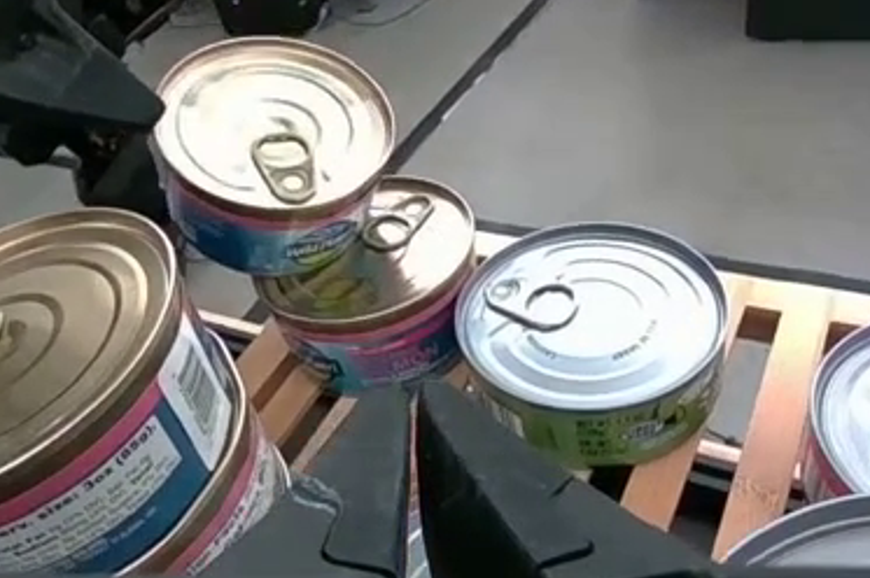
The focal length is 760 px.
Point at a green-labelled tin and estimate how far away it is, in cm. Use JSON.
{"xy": [588, 343], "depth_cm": 23.8}
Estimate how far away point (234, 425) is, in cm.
17.9
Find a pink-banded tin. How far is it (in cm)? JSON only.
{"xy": [367, 285], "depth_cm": 26.6}
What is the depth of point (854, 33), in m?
2.337
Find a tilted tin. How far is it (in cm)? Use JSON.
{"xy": [274, 143], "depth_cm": 25.5}
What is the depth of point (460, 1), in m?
3.336
